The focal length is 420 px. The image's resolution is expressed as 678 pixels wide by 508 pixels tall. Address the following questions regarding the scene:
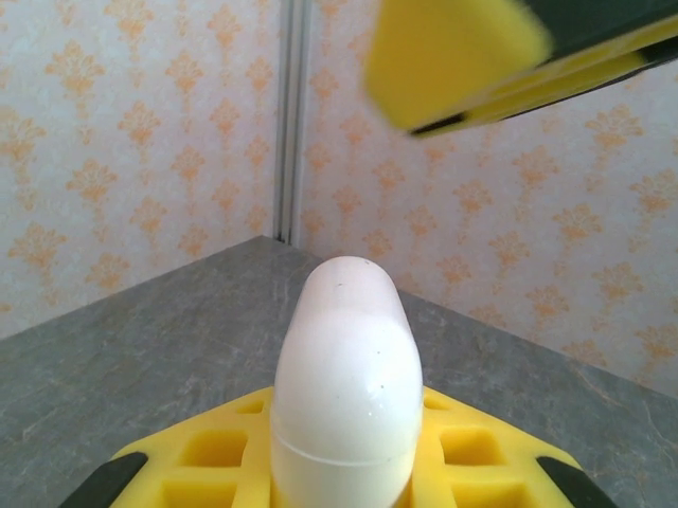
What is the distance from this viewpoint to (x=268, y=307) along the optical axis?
1.903ft

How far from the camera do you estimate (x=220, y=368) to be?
462 mm

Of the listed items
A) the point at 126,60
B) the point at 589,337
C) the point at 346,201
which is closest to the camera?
the point at 126,60

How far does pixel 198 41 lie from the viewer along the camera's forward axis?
561mm

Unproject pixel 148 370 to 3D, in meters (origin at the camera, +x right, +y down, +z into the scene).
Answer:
(-0.200, 0.125, 0.447)

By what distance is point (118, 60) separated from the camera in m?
0.482

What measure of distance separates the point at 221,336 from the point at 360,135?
0.390m

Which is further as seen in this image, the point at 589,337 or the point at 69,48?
the point at 589,337

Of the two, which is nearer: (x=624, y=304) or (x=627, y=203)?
(x=627, y=203)

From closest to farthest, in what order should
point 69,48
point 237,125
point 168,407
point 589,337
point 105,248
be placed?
point 168,407, point 69,48, point 105,248, point 589,337, point 237,125

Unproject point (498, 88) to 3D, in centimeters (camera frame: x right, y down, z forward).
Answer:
(2.9, -2.9, 7.3)

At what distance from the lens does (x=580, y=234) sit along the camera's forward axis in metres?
0.552

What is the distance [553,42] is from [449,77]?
18 mm

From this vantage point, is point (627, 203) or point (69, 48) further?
point (627, 203)

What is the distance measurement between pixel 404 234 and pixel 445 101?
63.2cm

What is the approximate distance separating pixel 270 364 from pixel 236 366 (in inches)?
1.49

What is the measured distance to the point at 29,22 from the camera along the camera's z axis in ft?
1.324

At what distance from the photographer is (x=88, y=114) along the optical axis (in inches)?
18.66

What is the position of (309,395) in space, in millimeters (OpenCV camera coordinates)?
(-3, 18, 53)

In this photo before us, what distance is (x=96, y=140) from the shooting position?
491 mm

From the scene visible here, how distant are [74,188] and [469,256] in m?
0.549

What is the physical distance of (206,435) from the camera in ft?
0.223

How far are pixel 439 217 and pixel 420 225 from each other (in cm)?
3.6
